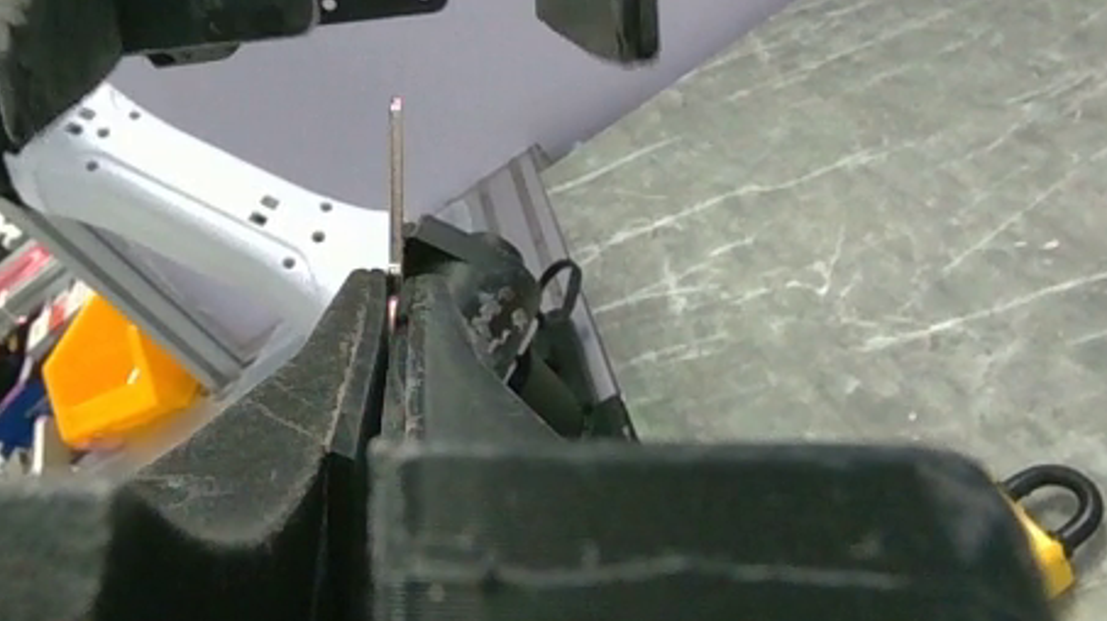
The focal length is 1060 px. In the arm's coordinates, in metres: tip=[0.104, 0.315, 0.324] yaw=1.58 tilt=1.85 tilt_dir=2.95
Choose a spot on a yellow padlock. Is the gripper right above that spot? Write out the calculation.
Yellow padlock: pixel (1083, 521)
Where the gripper would land: below the picture
Gap right in the picture ≈ 0.069 m
Gap up in the picture ≈ 0.136 m
Picture right, in the arm's axes = (cos(yaw), sin(yaw)) = (cos(1.58), sin(1.58)) = (-0.009, 1.000)
Picture up, in the arm's axes = (-sin(yaw), cos(yaw)) = (-1.000, -0.009)
Move = gap right * picture right + gap up * picture up = 0.069 * (-0.009, 1.000) + 0.136 * (-1.000, -0.009) = (-0.137, 0.068) m
Target = tip + move = (0.104, 0.315) + (-0.137, 0.068) = (-0.033, 0.383) m
Length of the move = sqrt((-0.137)^2 + 0.068^2) = 0.153 m
Lined up (within 0.02 m)? 0.153 >= 0.02, so no
